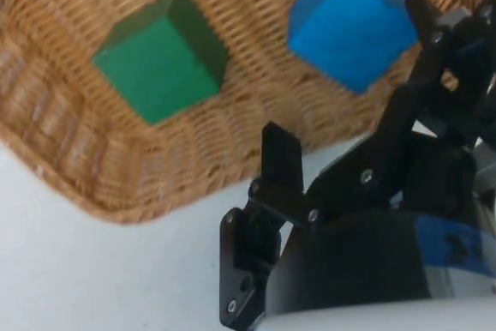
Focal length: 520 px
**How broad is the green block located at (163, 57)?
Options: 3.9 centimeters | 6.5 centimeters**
6.5 centimeters

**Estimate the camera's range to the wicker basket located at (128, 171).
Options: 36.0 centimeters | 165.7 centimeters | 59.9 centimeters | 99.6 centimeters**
36.0 centimeters

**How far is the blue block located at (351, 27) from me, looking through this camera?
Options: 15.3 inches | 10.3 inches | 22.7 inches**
10.3 inches

